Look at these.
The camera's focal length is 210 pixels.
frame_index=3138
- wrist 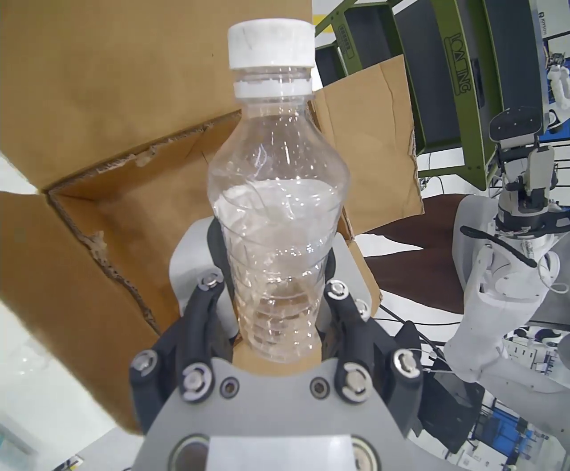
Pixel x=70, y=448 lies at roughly 30.1 cm from the camera.
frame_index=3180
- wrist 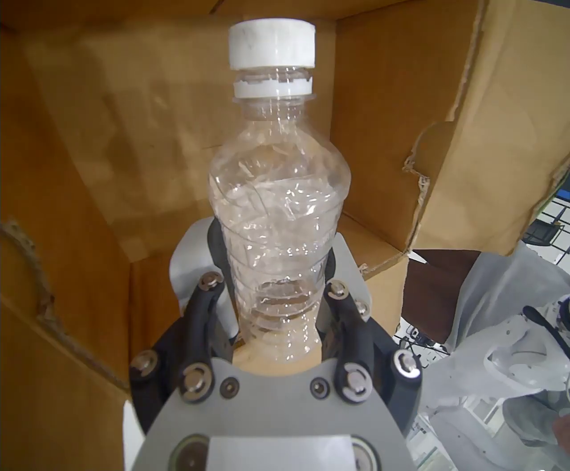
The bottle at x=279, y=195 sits 8.3 cm from the camera.
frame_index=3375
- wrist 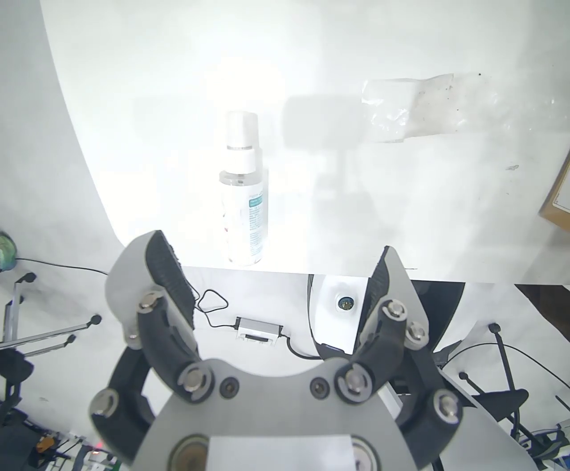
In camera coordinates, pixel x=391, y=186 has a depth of 20.8 cm.
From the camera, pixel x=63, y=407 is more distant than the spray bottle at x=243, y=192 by 224.1 cm.
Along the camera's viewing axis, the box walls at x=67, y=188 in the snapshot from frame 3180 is 15.9 cm out.
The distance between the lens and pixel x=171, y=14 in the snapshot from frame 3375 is 14.7 cm.
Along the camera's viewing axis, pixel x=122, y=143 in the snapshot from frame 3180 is 19.1 cm out.
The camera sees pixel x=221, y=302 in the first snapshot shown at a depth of 9.1 cm.
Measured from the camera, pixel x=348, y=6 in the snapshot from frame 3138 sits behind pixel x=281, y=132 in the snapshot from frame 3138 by 57.0 cm.
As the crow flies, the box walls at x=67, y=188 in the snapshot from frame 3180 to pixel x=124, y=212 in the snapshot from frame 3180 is 6.4 cm.
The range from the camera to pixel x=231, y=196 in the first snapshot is 8.7 cm.
